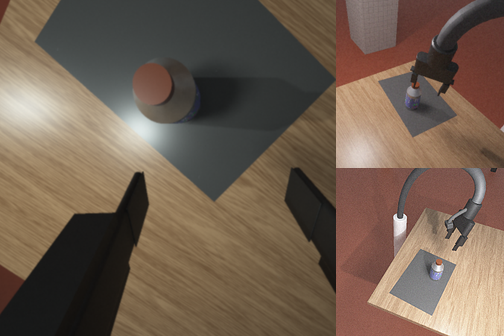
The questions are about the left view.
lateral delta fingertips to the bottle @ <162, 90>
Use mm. left by 37 mm
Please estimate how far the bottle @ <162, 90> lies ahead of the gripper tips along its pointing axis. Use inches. 2.8 in
